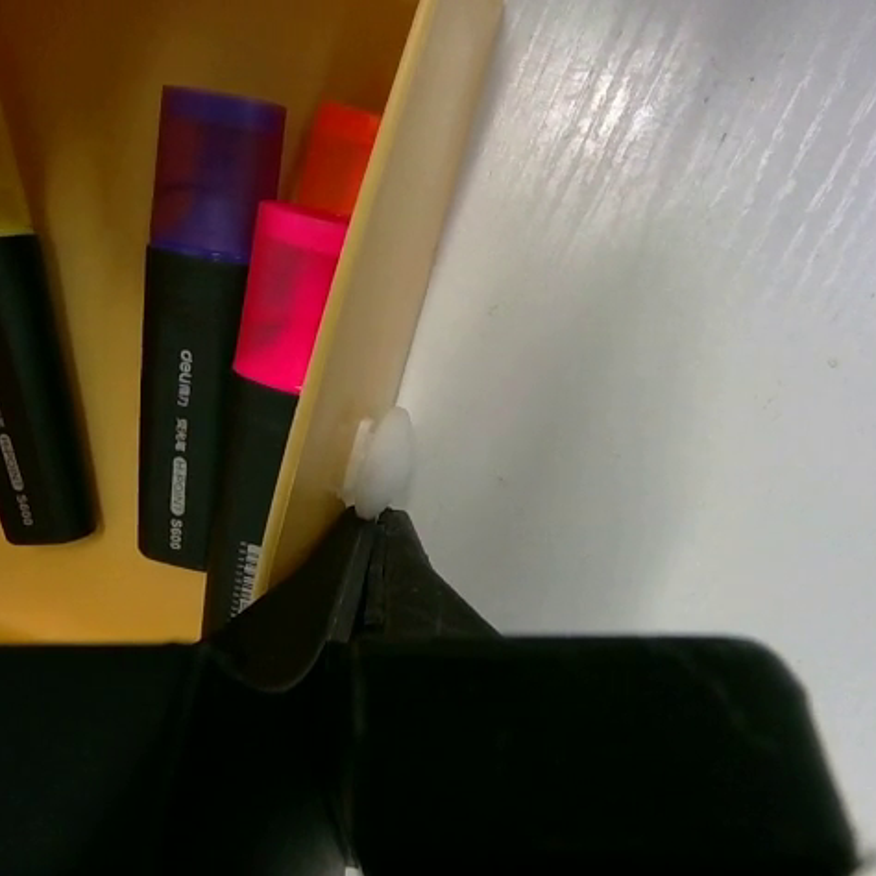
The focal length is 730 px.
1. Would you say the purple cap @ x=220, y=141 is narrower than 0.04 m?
yes
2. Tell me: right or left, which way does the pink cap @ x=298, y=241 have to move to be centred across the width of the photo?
right
